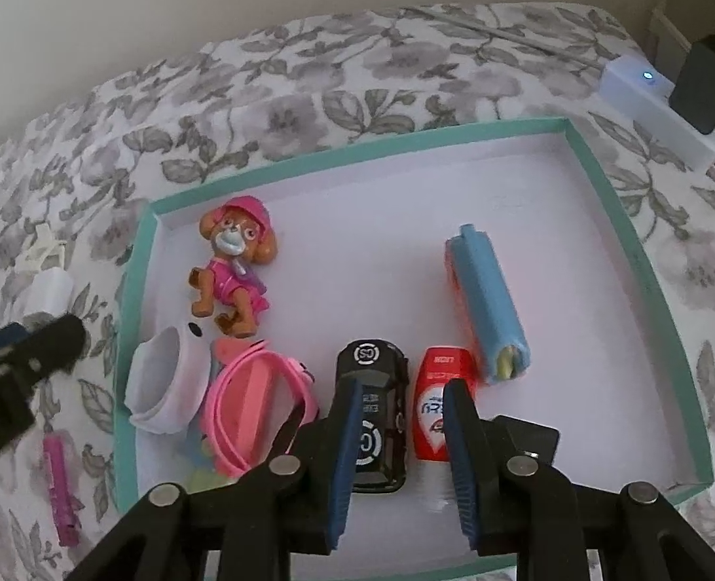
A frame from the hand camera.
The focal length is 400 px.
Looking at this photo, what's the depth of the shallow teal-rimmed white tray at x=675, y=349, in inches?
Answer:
5.9 in.
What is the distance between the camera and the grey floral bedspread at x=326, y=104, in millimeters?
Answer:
288 mm.
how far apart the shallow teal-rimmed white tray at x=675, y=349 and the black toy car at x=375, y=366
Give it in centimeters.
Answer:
14.8 cm.
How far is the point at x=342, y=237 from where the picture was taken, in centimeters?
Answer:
23.8 cm.
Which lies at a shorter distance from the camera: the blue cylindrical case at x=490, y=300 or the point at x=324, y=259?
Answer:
The blue cylindrical case at x=490, y=300.
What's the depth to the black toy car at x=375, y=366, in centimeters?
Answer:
17.9 cm.
